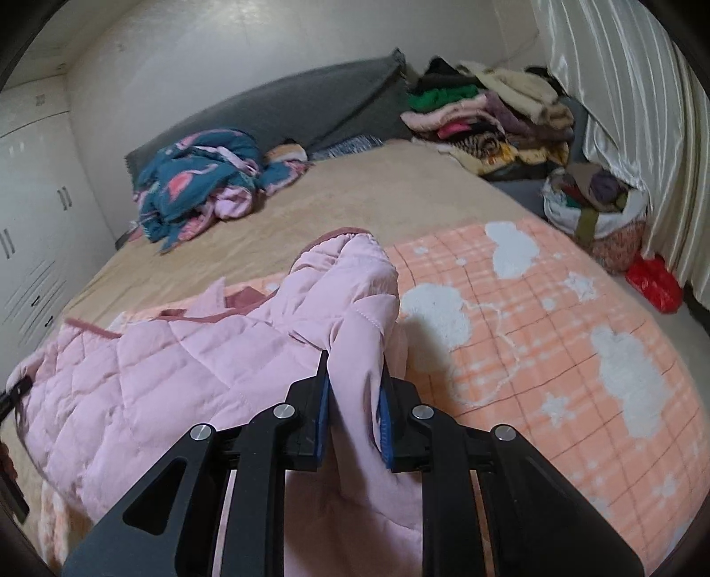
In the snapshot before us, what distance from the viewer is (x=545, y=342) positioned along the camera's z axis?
24.1 cm

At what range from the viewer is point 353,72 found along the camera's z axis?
1314 millimetres

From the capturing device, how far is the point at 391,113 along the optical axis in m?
1.43

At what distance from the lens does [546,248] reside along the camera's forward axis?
364mm

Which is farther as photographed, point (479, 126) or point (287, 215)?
point (479, 126)

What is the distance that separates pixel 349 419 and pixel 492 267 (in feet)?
1.16

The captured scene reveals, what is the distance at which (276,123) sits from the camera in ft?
4.74

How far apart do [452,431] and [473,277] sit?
33.3 cm

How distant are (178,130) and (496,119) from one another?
2027 millimetres

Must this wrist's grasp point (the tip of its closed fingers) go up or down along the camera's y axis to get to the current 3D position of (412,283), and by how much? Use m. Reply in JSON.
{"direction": "up", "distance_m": 0.047}

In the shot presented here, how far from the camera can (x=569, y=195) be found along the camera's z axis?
34.23 inches

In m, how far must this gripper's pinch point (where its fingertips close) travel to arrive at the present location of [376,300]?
0.03

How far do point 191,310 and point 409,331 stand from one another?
0.34 m

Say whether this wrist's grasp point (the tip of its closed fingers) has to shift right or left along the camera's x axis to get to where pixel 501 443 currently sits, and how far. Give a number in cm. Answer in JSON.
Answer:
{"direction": "right", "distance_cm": 3.9}

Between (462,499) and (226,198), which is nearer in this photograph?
(462,499)

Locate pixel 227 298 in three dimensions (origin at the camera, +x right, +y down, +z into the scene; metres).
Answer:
(-0.195, 0.011, 0.393)

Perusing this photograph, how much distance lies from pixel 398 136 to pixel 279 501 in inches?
70.82

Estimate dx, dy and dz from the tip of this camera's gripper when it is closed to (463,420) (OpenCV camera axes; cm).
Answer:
(9.6, 7.8, 7.9)

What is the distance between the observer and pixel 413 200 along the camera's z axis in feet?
2.07

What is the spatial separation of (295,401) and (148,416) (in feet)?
0.56

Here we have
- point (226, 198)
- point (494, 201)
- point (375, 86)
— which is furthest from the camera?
point (375, 86)

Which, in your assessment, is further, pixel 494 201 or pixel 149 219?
pixel 149 219

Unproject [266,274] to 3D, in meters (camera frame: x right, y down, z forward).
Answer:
(-0.166, -0.031, 0.500)

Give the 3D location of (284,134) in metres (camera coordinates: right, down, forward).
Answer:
(-0.436, -0.987, 1.479)

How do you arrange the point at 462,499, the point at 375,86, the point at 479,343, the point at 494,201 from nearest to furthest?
the point at 462,499 < the point at 479,343 < the point at 494,201 < the point at 375,86

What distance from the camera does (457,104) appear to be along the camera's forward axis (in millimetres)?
1024

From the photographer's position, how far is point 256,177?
1.04 metres
